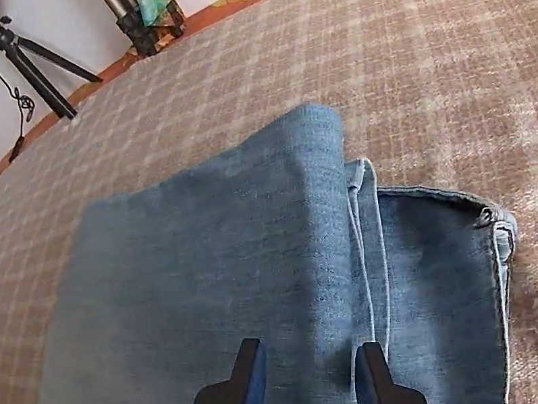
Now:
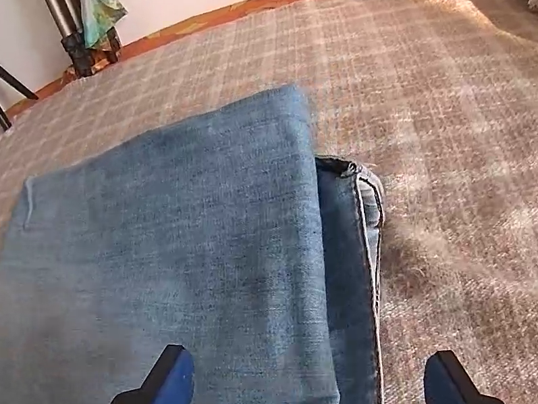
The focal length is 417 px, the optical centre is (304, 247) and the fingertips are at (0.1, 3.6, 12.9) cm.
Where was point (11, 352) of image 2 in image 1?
[82, 374]
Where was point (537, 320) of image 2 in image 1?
out of view
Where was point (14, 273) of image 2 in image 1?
[84, 290]
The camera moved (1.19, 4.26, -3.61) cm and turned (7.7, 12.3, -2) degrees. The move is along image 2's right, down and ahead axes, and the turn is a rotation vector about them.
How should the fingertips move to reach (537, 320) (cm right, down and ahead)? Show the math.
Match in image 1: out of view, so can't triangulate
Depth ≈ 15.8 cm
Right of the camera ≈ 10.1 cm
Down from the camera ≈ 3.1 cm
From the fingertips = (right, down, depth) − fingertips = (10.1, 3.1, 15.8) − (0.1, 3.6, 12.9) = (10.0, -0.5, 2.9) cm
Between the fingers? no
